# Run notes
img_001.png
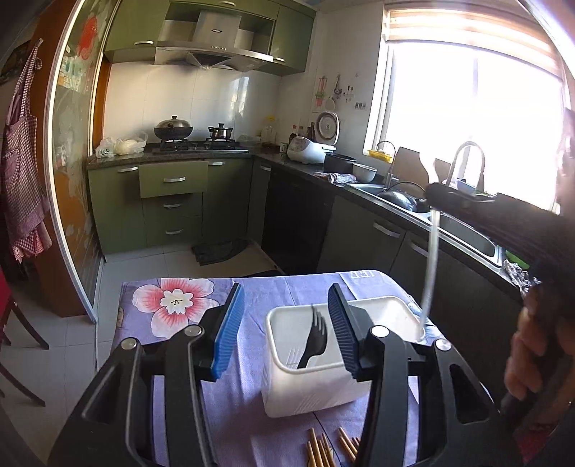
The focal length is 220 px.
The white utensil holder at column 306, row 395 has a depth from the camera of 16.2cm.
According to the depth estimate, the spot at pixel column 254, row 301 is 38.7cm from the camera.
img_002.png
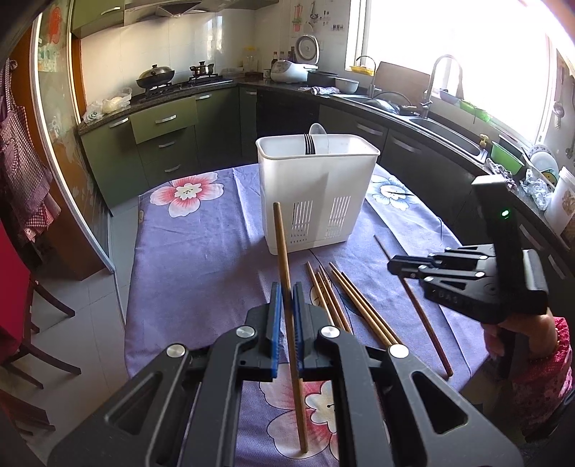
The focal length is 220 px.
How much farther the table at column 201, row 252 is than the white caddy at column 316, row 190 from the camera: 6.9cm.
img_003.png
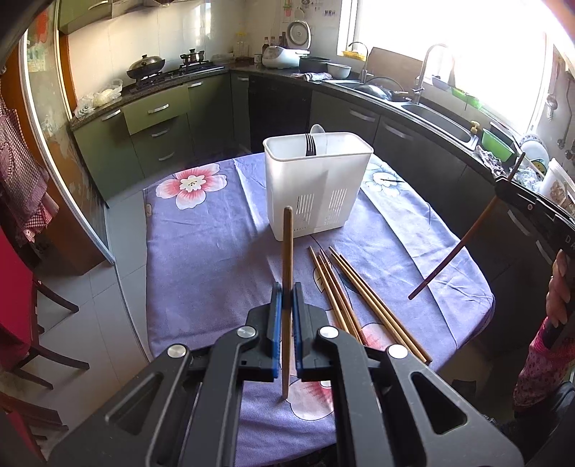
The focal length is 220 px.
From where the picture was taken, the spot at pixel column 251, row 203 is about 41.6cm away.
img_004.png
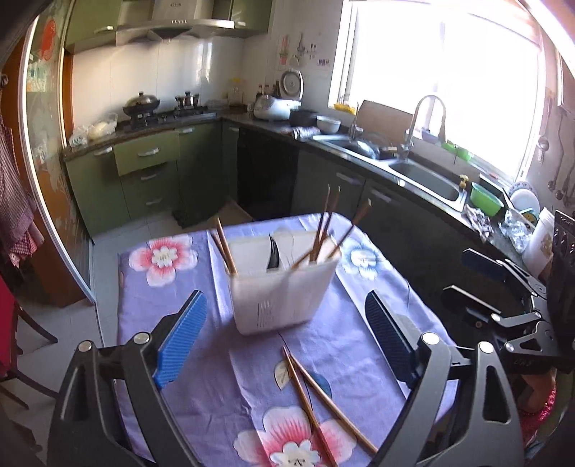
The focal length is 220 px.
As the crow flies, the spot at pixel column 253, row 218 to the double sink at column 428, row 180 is 124.4cm.
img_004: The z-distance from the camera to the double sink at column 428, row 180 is 96.2cm.
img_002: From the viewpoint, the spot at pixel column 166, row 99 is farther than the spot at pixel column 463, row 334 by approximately 92.2cm.
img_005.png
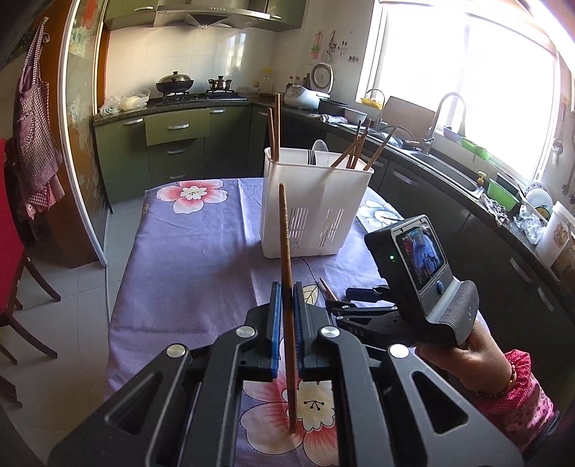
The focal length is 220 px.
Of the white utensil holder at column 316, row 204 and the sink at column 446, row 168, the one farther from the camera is the sink.
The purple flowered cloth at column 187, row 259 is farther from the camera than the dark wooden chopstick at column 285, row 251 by 17.5cm.
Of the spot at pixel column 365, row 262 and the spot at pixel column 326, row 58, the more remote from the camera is the spot at pixel column 326, row 58.
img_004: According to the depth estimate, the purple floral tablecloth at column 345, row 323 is 36.1cm from the camera.
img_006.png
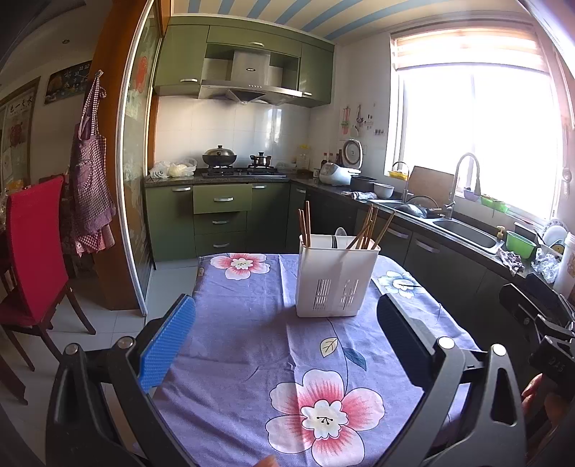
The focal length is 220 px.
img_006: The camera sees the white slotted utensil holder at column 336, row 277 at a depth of 38.1cm.
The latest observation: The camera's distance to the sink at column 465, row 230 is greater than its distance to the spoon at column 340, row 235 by 53.0cm.
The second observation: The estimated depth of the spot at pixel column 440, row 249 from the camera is 34.5cm.
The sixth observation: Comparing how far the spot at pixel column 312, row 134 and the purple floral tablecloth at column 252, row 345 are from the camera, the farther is the spot at pixel column 312, row 134.
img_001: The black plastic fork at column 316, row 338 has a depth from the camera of 18.5cm.
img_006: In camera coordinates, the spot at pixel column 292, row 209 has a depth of 197.4cm.
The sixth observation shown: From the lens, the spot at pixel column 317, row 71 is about 180.4cm away.
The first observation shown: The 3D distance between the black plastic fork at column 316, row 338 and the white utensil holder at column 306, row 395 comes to 5.8cm.
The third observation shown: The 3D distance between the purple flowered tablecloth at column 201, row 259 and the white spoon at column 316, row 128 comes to 26.0cm.
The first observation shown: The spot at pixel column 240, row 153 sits 155.8cm from the camera.
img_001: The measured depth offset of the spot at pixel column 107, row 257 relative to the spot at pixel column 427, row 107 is 24.0cm.
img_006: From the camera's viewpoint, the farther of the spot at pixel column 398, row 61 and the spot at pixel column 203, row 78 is the spot at pixel column 203, row 78.
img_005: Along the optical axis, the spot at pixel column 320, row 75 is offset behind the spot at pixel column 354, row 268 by 105.0cm.
